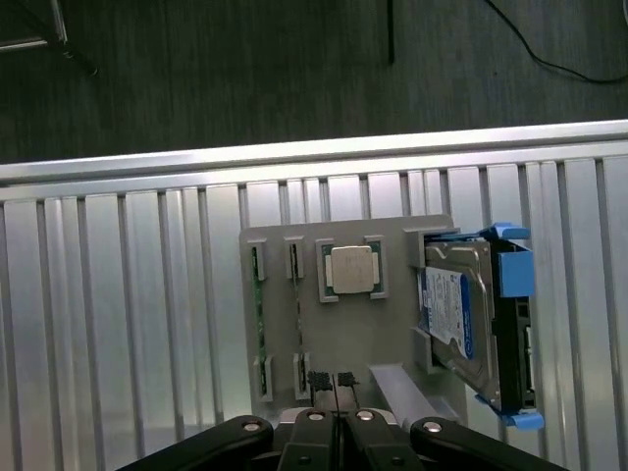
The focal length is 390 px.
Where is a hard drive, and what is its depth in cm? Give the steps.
Position in the image: (476, 321)
Edges: (470, 241), (479, 395)
Apparent size = sqrt((479 - 470)**2 + (395 - 241)**2) = 154 px
Real size ~ 10.1 cm
Depth = focal length * real size / apparent size = 390 * 10.1 / 154 = 25.6 cm
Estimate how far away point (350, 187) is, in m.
0.381
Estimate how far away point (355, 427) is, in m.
0.105
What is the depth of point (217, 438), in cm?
9.5
